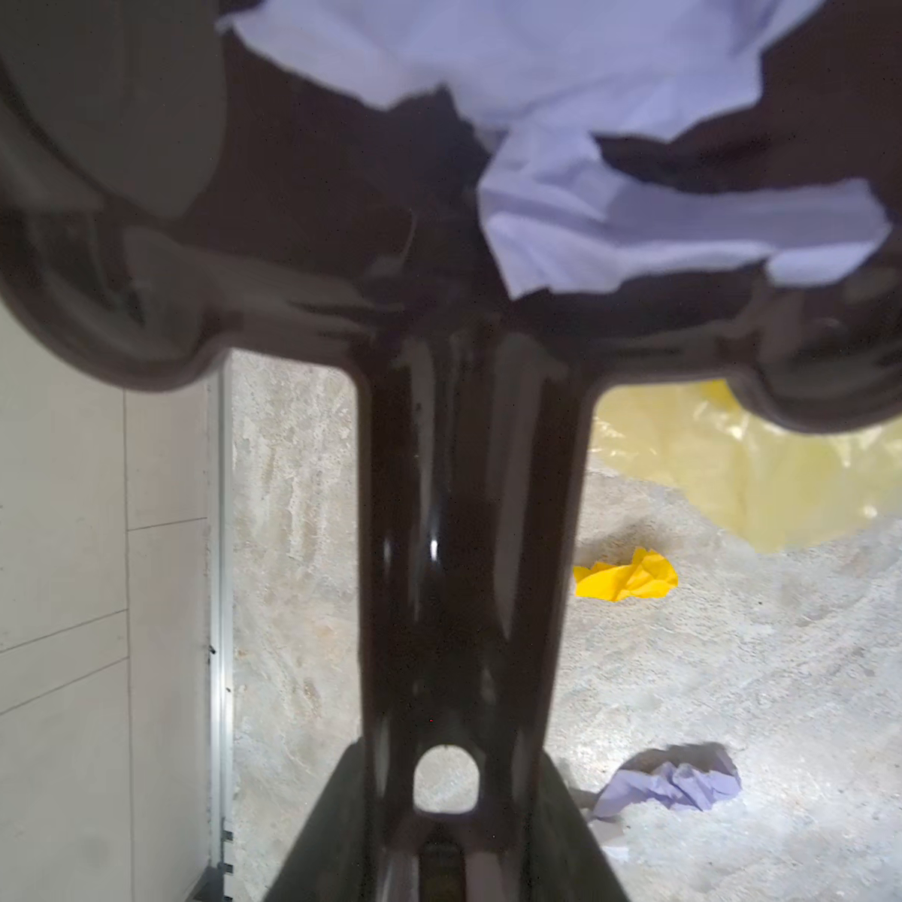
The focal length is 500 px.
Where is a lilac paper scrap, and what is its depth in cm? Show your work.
Pixel: (682, 787)
Opposite edges: (600, 792), (738, 782)
Size in pixels = √((738 - 600)² + (792 - 782)²) = 138 px
Real size ≈ 9.0 cm
Depth = focal length × real size / size in pixels = 500 × 9.0 / 138 = 32.6 cm
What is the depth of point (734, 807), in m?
0.341
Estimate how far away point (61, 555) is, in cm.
35.5
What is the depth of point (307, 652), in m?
0.415
